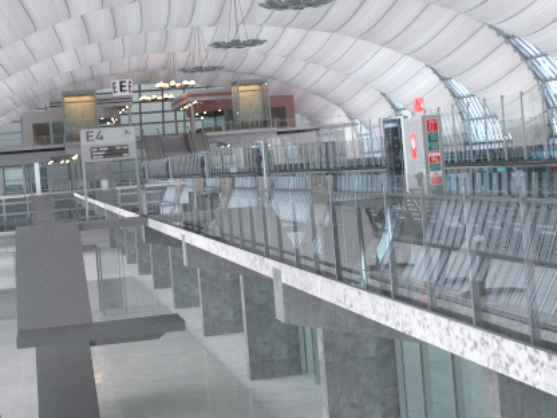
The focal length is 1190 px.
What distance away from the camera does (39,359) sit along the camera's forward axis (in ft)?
104

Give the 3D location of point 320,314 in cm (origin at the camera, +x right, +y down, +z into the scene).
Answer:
(53, 131, 1496)

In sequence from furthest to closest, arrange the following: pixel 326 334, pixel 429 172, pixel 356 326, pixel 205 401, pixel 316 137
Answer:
1. pixel 316 137
2. pixel 205 401
3. pixel 326 334
4. pixel 429 172
5. pixel 356 326

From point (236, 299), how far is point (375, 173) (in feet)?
61.6

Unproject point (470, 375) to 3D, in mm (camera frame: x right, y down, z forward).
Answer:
(3419, 2954, 21179)

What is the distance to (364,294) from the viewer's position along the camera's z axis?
11.0 meters

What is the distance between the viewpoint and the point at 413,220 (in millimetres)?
9292

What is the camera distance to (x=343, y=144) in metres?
36.0

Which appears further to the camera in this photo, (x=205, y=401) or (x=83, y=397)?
(x=205, y=401)

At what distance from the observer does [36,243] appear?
103 ft

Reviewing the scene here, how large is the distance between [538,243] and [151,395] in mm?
27623

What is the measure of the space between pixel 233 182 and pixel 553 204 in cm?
1133

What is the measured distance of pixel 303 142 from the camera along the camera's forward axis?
41.4 meters

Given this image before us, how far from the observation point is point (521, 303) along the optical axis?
7291 mm

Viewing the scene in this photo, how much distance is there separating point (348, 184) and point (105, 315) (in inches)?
1718

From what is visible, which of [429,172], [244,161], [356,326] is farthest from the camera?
[244,161]

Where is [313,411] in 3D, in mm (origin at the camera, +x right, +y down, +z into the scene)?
(901, 5067, 30079)

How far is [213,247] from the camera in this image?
20601 mm

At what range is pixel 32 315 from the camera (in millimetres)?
27826

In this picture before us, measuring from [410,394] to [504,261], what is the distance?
17825mm

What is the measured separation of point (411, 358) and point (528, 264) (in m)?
17.7

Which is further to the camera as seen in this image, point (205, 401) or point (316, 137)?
point (316, 137)
